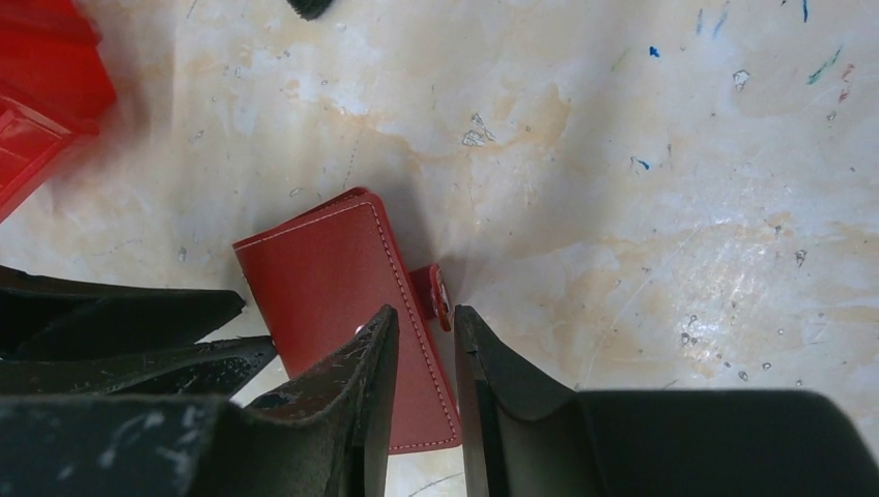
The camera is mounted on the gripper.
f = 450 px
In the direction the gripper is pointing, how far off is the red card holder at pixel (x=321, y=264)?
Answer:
approximately 0.029 m
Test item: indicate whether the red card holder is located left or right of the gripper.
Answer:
left
